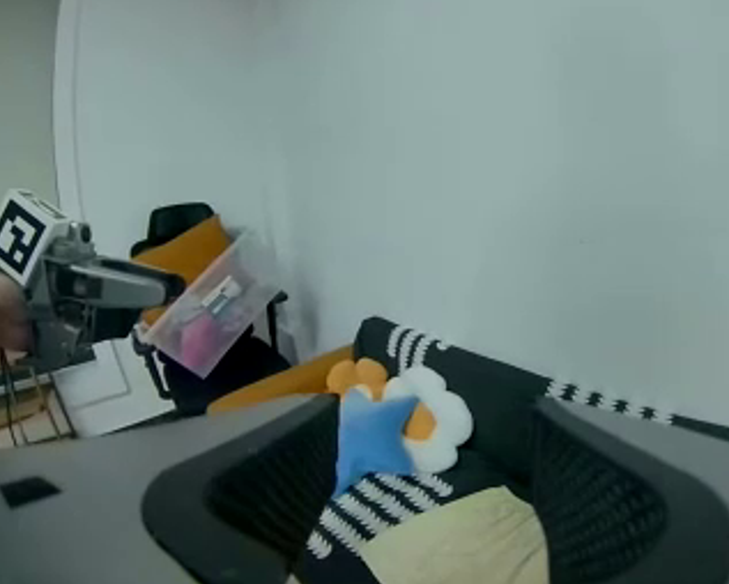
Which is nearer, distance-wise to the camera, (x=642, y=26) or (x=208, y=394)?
(x=642, y=26)

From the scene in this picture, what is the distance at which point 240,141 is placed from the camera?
180.0cm

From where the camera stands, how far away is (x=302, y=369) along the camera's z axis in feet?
4.476

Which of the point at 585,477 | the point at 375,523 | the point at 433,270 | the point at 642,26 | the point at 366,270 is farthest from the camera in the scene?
the point at 366,270

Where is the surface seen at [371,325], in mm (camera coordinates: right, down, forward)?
(26, 133, 1403)

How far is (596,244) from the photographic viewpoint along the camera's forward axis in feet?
2.137

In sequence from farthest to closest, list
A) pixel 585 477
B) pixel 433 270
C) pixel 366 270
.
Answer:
pixel 366 270 → pixel 433 270 → pixel 585 477

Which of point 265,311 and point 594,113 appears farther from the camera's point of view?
point 265,311

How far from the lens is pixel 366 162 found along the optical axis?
1.228m

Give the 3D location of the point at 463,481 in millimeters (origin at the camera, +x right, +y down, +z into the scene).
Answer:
(253, 537, 907)

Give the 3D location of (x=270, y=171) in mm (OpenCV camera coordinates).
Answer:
(-540, -651, 1864)

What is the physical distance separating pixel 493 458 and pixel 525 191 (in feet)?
2.501

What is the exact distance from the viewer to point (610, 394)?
712 mm

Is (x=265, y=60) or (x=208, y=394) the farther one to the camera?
(x=265, y=60)

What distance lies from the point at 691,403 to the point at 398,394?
826 mm

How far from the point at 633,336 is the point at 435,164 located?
713 millimetres

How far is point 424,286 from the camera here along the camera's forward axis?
115.1cm

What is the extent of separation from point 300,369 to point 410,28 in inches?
49.87

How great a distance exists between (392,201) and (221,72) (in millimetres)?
1338

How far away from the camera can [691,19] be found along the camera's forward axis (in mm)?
337

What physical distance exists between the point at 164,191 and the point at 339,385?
1.292 m

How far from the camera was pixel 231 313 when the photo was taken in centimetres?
149.0

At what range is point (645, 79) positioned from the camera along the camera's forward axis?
45.5 centimetres
